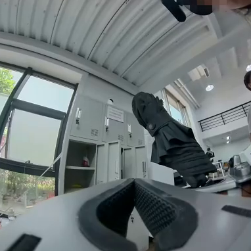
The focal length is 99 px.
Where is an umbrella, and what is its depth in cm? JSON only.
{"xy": [175, 140], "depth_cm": 17.0}
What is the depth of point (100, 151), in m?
0.823
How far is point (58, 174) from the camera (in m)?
1.052
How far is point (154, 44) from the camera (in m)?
1.269
